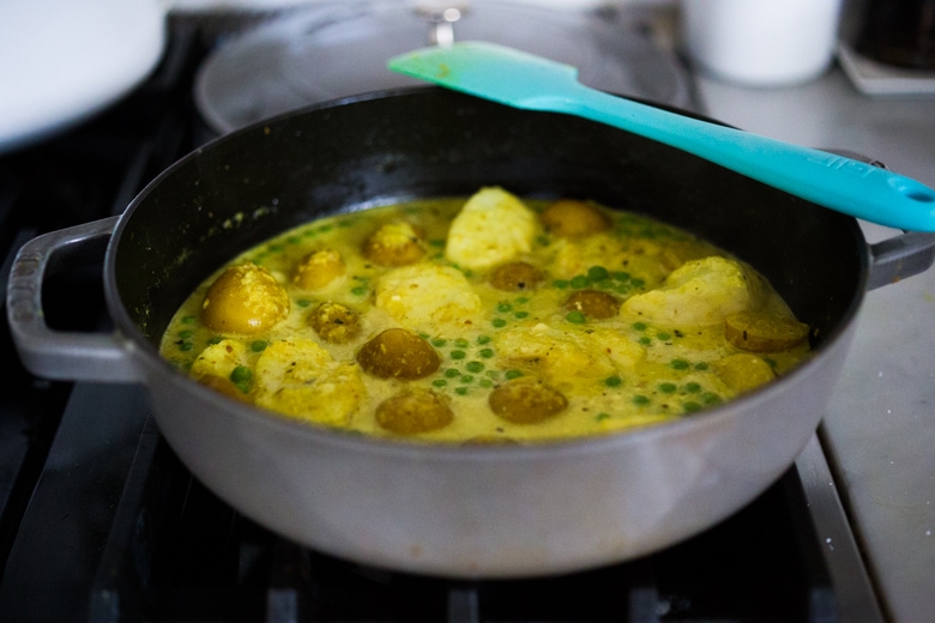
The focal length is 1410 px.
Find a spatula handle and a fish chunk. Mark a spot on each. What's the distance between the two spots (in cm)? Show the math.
Spatula handle: pixel (767, 158), depth ≈ 51.8 cm
Fish chunk: pixel (490, 230), depth ≈ 62.4 cm
Difference across the image ≈ 10.2 cm
Depth difference = 62.4 − 51.8 = 10.6 cm
Total distance = √(difference across the image² + depth difference²) = √(10.2² + 10.6²) = 14.7 cm
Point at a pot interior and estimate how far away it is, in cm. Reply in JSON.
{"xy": [459, 165], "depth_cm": 66.3}
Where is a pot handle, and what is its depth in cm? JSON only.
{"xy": [32, 318], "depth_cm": 45.6}
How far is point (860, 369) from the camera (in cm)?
57.6
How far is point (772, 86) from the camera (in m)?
0.78
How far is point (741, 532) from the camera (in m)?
0.50
